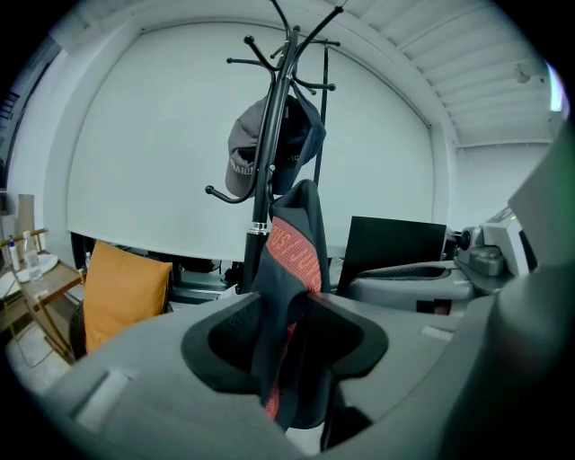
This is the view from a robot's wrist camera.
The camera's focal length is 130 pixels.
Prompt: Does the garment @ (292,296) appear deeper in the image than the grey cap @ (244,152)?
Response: No

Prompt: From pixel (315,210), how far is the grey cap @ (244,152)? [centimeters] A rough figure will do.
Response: 25 cm

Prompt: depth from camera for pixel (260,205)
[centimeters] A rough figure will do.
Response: 26 cm

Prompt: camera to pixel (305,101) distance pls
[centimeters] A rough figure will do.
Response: 24 cm

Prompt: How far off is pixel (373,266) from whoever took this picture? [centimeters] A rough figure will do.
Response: 42 cm

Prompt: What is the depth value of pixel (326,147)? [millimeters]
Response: 698 mm

